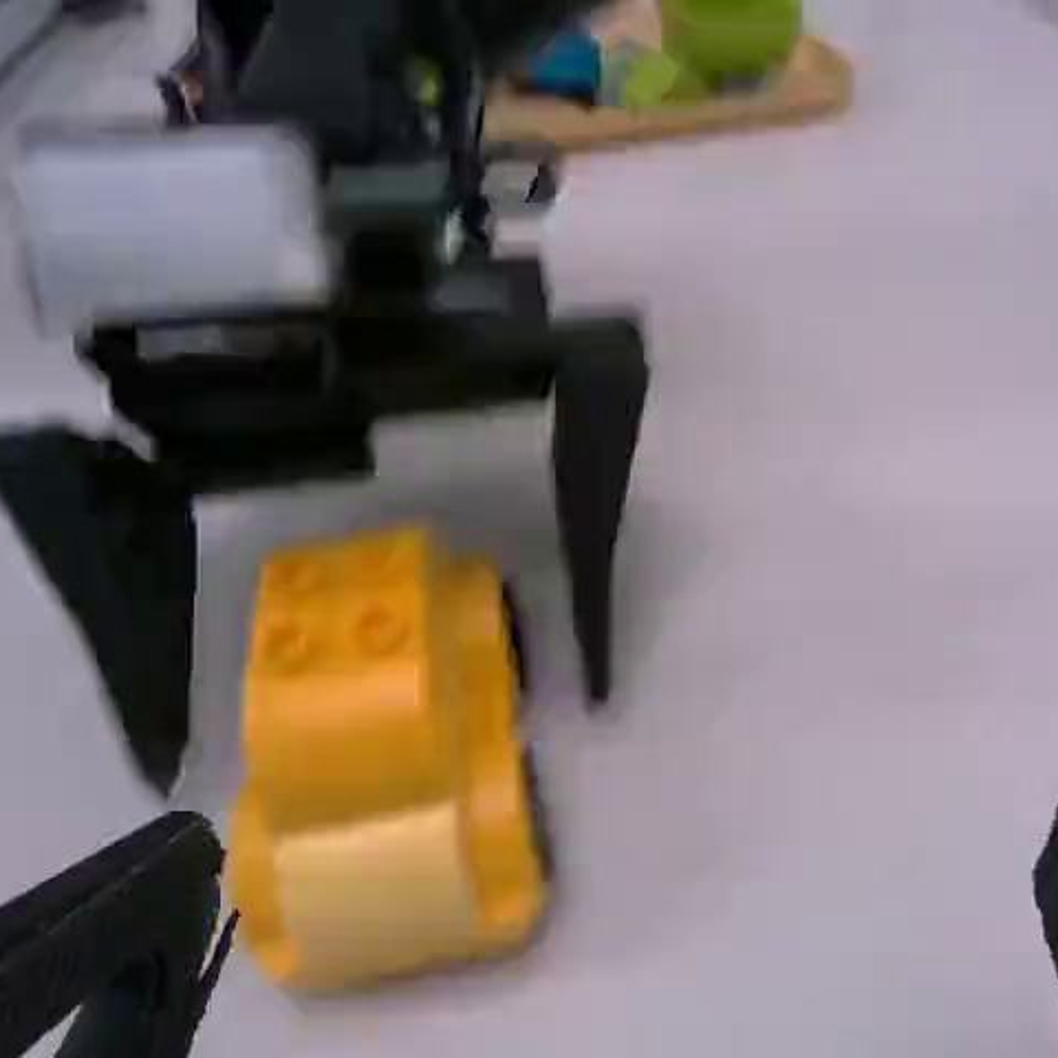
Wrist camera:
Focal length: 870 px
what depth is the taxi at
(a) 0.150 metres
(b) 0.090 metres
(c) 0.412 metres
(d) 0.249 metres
a
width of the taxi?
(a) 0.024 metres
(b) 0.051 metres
b
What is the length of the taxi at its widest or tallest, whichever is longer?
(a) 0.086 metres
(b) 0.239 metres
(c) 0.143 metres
a
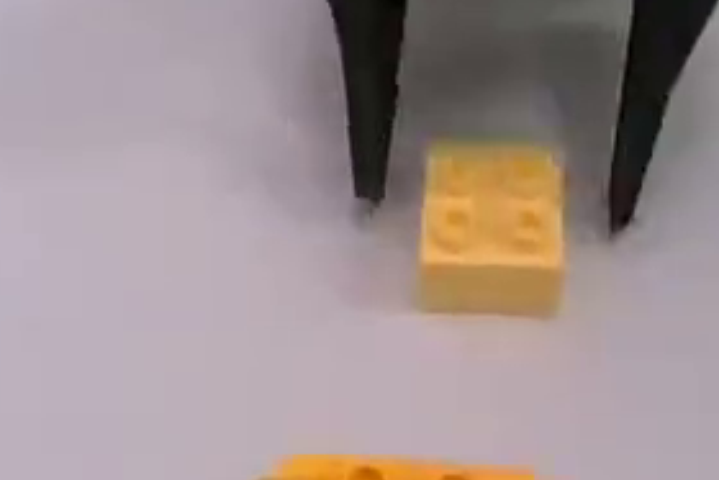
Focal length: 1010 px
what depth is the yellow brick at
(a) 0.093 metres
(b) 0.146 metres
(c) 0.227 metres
c
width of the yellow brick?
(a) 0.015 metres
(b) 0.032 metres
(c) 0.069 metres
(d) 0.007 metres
b
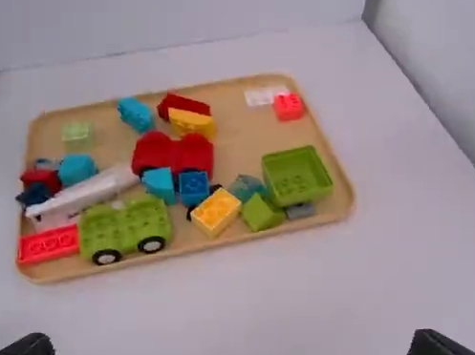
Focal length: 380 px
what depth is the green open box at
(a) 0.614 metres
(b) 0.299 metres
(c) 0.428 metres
c
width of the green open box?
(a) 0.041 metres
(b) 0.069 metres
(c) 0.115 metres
b
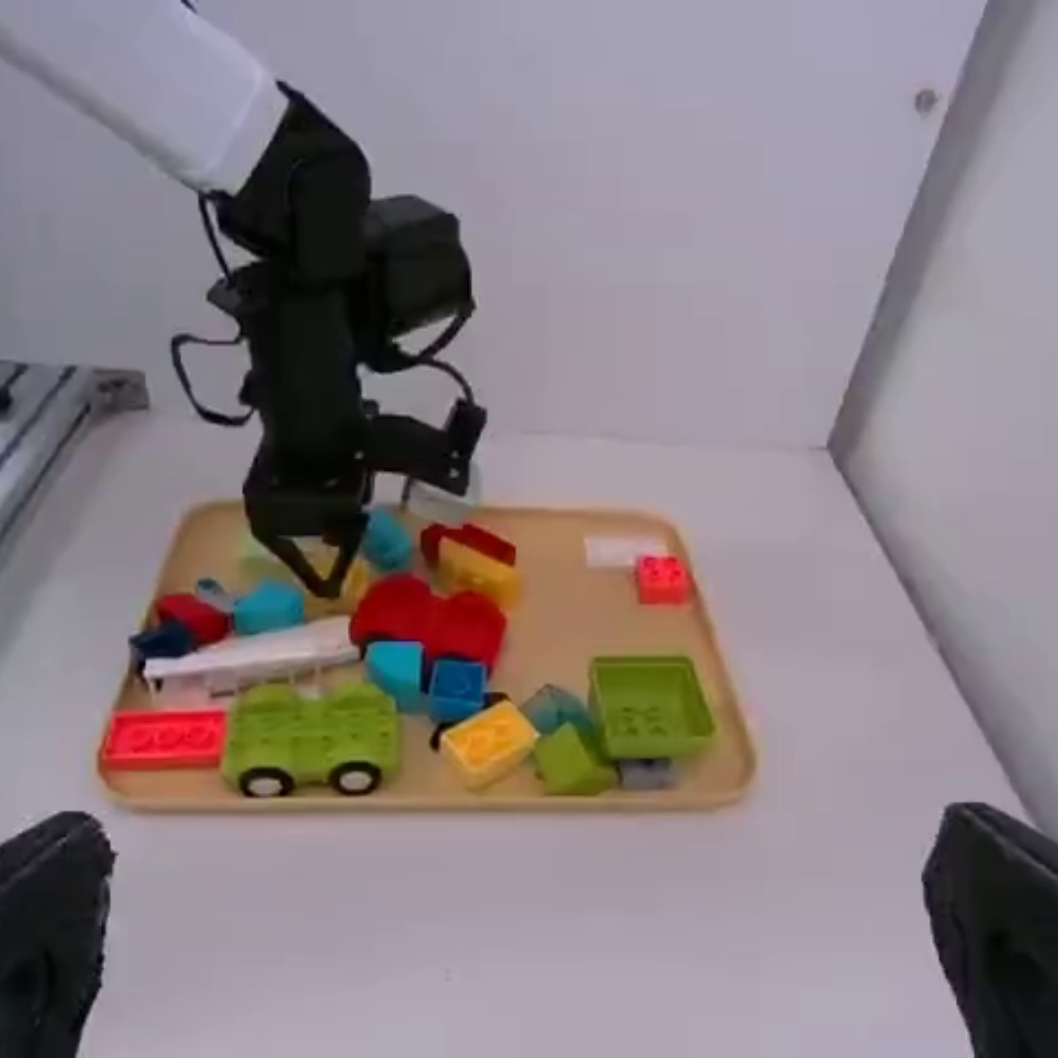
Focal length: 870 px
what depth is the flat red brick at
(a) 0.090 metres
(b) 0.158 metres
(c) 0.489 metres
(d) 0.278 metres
c
